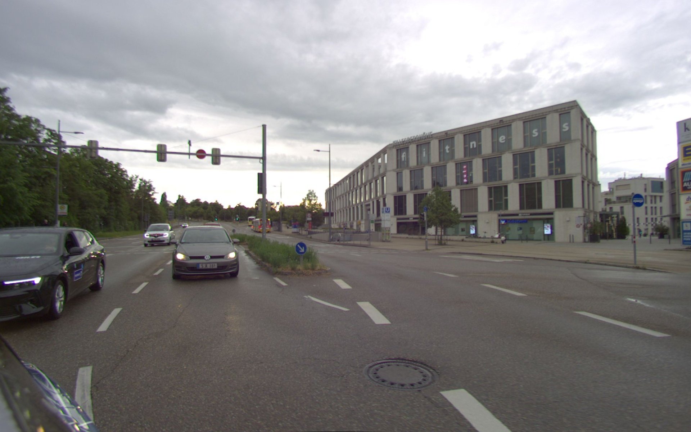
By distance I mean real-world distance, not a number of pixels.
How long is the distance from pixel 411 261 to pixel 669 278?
9.46 metres

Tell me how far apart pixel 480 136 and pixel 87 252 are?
169 ft

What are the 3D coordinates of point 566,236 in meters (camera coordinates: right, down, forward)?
(26.97, 2.55, 42.77)

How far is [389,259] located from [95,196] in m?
55.2

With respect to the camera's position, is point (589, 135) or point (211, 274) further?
point (589, 135)

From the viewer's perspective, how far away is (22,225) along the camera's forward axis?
2828 centimetres

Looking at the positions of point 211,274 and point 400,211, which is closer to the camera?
point 211,274

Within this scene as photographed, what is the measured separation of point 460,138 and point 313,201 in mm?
23670

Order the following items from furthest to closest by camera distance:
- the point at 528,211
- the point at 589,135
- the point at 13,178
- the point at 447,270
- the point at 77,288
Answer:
1. the point at 589,135
2. the point at 528,211
3. the point at 13,178
4. the point at 447,270
5. the point at 77,288

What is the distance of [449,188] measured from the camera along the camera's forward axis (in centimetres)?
5435

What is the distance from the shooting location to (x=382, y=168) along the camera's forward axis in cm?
6631

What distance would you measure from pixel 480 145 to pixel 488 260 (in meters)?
36.0

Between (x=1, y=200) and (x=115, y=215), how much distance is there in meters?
36.7

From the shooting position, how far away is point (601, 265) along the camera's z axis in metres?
16.6

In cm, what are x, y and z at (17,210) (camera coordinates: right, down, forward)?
(-2461, -29, 2742)

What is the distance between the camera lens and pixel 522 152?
4694 cm

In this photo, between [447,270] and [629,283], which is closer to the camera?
[629,283]

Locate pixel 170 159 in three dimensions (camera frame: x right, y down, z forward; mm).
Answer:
(-10128, -3215, 21404)

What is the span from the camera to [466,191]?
5268 centimetres

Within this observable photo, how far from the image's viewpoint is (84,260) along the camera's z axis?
7018mm

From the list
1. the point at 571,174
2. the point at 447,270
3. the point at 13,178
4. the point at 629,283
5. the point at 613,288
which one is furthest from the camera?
the point at 571,174

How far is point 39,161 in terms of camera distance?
35500 millimetres

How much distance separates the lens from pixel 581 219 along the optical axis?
1630 inches
